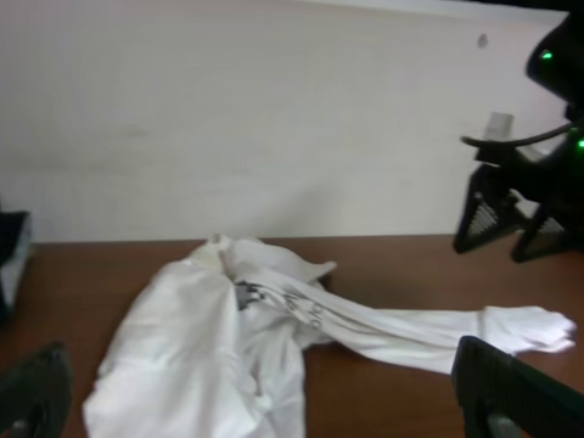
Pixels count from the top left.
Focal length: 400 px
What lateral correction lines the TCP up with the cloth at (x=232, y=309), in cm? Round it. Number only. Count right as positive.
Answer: -3
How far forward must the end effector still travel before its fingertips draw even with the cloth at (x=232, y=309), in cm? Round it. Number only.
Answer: 26
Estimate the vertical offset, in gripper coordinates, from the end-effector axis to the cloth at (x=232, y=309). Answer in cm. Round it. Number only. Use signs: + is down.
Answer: 19
